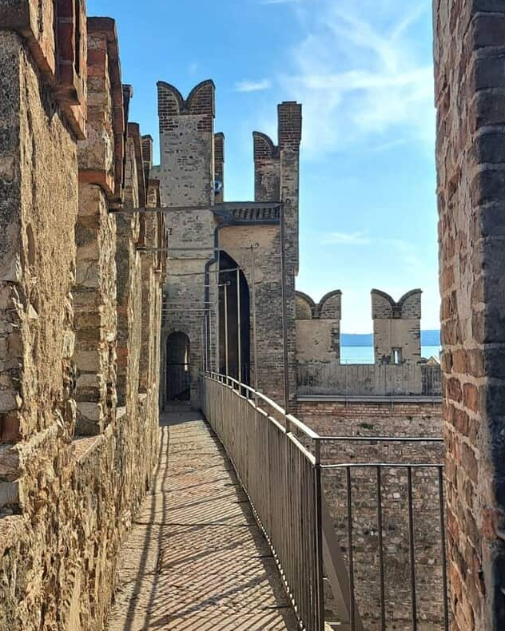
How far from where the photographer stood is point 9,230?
2.70 metres

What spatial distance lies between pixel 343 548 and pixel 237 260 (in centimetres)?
1099

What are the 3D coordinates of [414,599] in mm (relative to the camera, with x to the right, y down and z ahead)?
(888, 1560, 4469)

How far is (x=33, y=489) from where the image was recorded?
292 cm

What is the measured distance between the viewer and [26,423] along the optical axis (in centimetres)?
285

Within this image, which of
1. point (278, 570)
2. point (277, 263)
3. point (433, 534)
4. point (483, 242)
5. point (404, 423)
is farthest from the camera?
point (277, 263)

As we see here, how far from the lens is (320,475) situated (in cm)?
421

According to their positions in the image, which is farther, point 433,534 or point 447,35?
point 433,534

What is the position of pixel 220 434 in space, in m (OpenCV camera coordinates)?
(-0.51, 1.91, 12.83)

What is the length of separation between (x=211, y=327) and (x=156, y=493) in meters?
12.4

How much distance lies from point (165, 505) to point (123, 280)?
2.64 metres

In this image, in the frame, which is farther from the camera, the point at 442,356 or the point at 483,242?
the point at 442,356

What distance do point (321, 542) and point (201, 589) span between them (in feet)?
5.60

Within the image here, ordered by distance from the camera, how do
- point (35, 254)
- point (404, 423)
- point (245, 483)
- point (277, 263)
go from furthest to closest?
1. point (277, 263)
2. point (404, 423)
3. point (245, 483)
4. point (35, 254)

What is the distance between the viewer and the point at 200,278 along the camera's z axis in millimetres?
21828

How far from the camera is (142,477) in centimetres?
870

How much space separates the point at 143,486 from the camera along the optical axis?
8.78 m

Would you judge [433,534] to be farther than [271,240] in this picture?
No

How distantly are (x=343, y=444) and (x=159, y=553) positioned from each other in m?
10.9

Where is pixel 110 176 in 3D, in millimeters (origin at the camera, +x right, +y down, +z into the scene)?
(-977, -954, 5344)

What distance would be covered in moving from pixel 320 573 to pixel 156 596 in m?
1.76

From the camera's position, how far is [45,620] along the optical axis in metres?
3.05

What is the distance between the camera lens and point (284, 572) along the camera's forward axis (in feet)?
17.6
